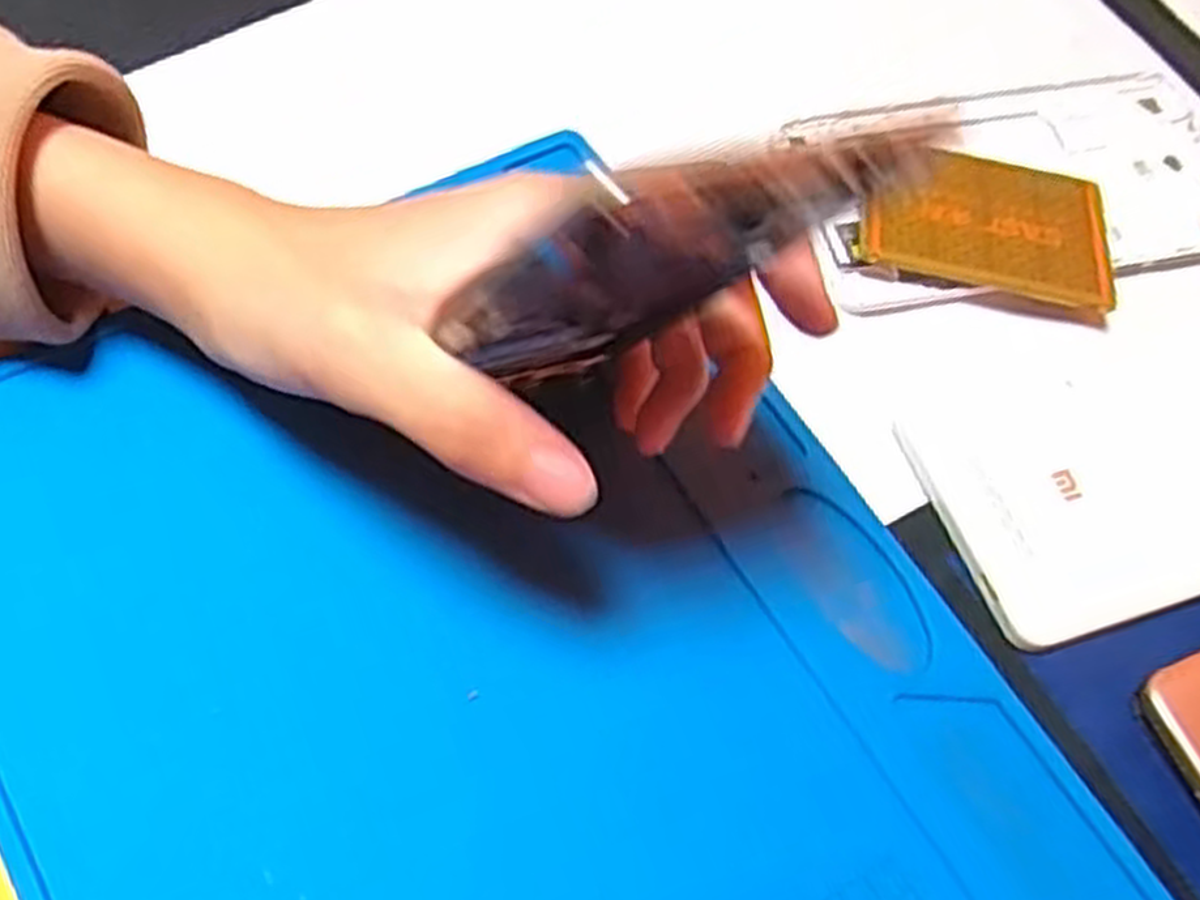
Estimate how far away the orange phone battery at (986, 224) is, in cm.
31.5
